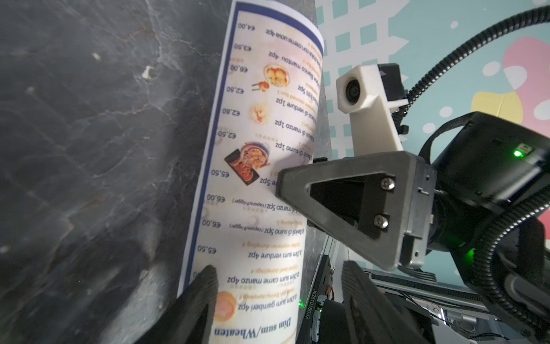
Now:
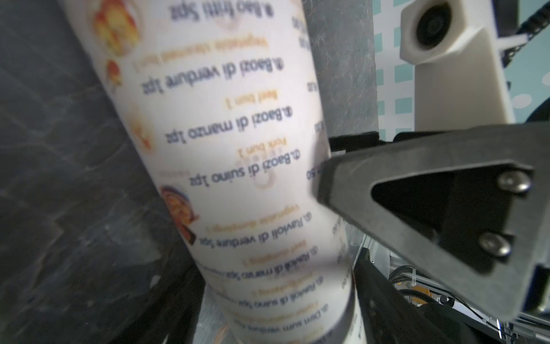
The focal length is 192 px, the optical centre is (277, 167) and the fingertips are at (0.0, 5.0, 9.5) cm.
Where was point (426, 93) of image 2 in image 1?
[355, 130]
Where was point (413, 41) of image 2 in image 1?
[344, 99]
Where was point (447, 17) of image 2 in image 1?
[358, 87]
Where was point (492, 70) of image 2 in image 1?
[386, 120]
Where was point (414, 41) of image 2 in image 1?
[344, 99]
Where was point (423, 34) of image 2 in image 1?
[349, 95]
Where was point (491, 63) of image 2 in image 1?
[385, 115]
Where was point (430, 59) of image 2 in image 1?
[354, 111]
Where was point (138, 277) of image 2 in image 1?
[130, 270]
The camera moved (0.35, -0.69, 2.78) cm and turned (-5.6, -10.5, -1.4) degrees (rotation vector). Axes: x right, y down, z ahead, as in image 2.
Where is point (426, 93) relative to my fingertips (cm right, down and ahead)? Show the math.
Same point in image 1: (355, 130)
Lens distortion: small
Corrected for the turn = (355, 130) rotated by (5.6, 10.5, 1.4) degrees = (404, 108)
Disparity in x = 404 − 426 = -22 px
Pixels from centre = 404 − 277 = 127 px
Depth = (focal length × move right − pixels from centre × move ahead) / disparity = (192 × 0.35 − 127 × 2.78) / (-22) = (67.2 − 353.06) / (-22) = -285.86 / (-22) = 13.0 cm
Right of the camera ≈ 10.1 cm
Down from the camera ≈ -4.7 cm
From the fingertips = (right, down, depth) − fingertips = (10.1, -4.7, 13.0) − (0.0, 5.0, 9.5) = (10.1, -9.7, 3.5) cm
Would closing now pinch that exact spot? no
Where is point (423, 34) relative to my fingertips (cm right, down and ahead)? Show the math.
Same point in image 1: (349, 95)
Lens distortion: small, but non-square pixels can throw off triangulation
Depth by eye ≈ 11.6 cm
Right of the camera ≈ 8.8 cm
Down from the camera ≈ -7.5 cm
From the fingertips = (right, down, depth) − fingertips = (8.8, -7.5, 11.6) − (0.0, 5.0, 9.5) = (8.8, -12.5, 2.1) cm
Would closing now pinch that exact spot? no
